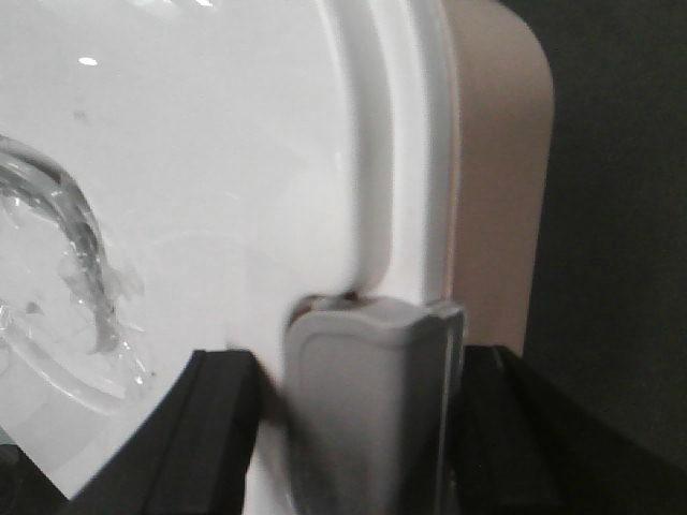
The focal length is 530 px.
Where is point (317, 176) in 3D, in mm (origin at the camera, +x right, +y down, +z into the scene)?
(-4, -11, 92)

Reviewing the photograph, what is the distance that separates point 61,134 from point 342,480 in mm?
104

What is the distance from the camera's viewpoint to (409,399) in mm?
87

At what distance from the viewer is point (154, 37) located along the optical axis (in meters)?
0.103

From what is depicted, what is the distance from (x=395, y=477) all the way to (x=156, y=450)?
0.133 ft

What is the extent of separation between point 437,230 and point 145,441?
0.185 feet

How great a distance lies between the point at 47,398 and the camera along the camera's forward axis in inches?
7.64

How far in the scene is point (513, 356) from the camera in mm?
103

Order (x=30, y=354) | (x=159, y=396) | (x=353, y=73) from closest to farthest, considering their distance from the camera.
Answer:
(x=353, y=73)
(x=159, y=396)
(x=30, y=354)

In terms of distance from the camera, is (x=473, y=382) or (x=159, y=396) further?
(x=159, y=396)

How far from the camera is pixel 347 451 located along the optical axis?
0.095 meters

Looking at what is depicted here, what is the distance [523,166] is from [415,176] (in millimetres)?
35

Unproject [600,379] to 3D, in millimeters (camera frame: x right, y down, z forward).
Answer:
(147, 79, 306)

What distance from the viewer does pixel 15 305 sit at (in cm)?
18.2

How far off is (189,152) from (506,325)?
84 mm

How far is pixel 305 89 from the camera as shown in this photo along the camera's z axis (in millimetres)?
89

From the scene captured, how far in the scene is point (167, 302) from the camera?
0.424 ft

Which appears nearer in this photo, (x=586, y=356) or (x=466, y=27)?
(x=466, y=27)

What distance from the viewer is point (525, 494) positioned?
0.230 ft

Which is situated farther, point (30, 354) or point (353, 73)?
point (30, 354)

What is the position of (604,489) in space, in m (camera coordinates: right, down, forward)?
(0.032, 0.030, 0.065)

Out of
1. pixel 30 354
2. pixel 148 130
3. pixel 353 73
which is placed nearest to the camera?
pixel 353 73

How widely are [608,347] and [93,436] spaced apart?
0.264 meters
